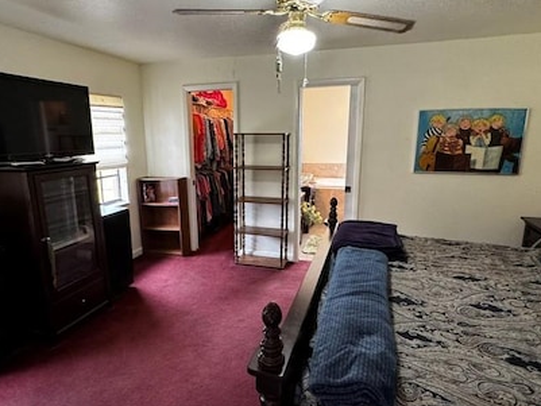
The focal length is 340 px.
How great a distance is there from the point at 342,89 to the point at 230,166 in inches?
85.2

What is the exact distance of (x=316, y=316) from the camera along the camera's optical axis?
174cm

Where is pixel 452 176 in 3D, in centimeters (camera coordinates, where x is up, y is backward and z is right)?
(26, -338, 175)

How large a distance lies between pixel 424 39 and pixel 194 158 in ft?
9.15

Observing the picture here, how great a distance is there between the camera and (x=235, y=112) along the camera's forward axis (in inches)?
151

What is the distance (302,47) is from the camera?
1.82 metres

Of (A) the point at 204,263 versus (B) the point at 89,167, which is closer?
(B) the point at 89,167

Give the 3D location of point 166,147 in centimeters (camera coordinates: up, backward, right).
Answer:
(69, -418, -131)

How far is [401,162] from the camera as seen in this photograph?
3485mm

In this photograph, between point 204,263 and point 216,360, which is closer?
point 216,360

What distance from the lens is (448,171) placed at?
3368 millimetres

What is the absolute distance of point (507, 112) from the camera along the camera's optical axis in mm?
3130

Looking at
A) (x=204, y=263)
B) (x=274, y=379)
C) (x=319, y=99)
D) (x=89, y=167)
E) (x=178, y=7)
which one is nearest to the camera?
(x=274, y=379)

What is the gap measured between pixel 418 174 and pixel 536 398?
2599 millimetres

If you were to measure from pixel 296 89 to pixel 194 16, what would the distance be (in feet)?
4.97

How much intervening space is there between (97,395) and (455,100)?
3.67 m

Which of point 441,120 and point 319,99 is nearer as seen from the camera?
point 441,120

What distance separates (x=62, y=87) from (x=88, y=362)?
2.06 meters

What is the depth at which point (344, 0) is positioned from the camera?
7.32 feet

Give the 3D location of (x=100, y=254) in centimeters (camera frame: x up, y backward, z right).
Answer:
(-44, -285, -147)

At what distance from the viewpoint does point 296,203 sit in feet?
13.0

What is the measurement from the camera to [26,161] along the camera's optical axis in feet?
7.70

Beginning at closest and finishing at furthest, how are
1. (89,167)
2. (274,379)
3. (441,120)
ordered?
(274,379) → (89,167) → (441,120)
